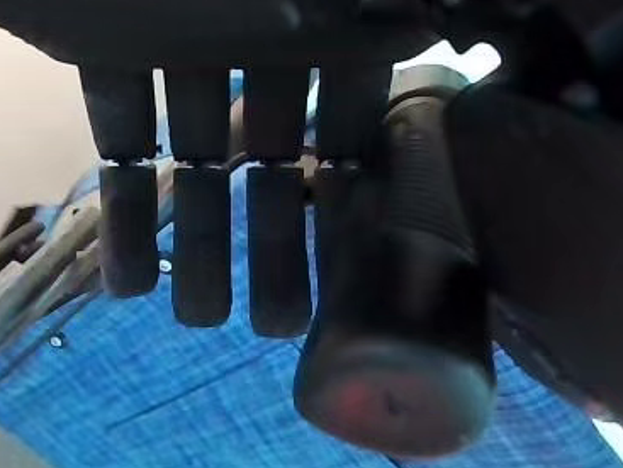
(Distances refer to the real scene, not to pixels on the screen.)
Query: Estimate the distance that separates pixel (510, 243) and pixel (589, 275). Use a full sentence.
Result: Measured in 3D, the distance from pixel (510, 243) to pixel (589, 275) is 1.1 cm.
Query: Check which of pixel (196, 324) and pixel (510, 243) is farther from the camera. Use a full sentence.
Result: Comparing how far pixel (196, 324) and pixel (510, 243) are from the camera, the farther is pixel (196, 324).
Query: Depth to pixel (398, 97), please. Tell me briefly.
Result: The camera sees pixel (398, 97) at a depth of 9.9 cm.
Query: What distance separates pixel (209, 95) from the camera? Tell me briefly.
Result: The picture puts pixel (209, 95) at a depth of 9.6 cm.
